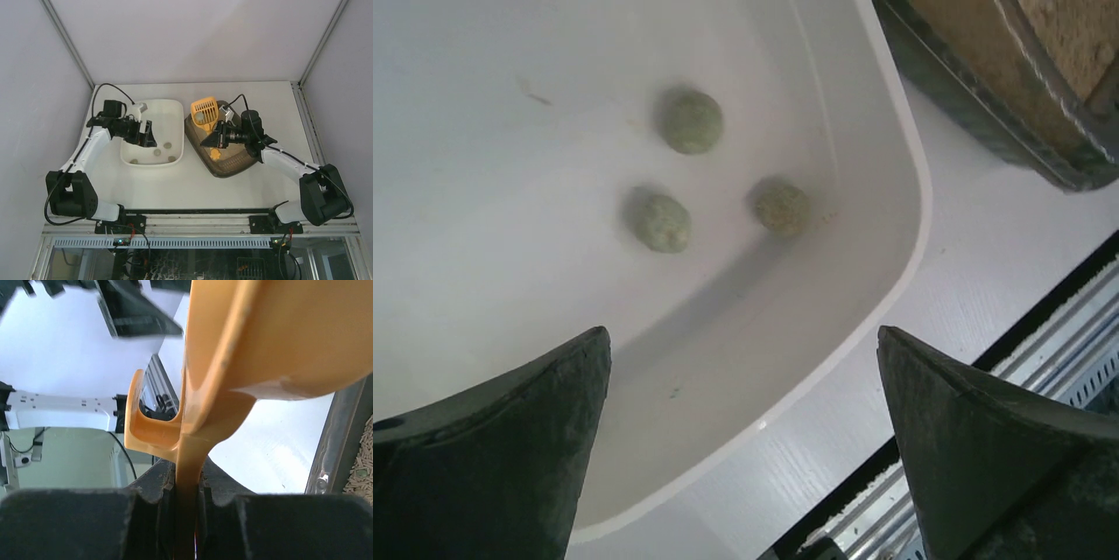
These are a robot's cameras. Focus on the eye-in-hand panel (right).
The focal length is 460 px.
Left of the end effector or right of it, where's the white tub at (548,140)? left
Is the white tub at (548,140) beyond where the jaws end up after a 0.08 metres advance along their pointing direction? Yes.
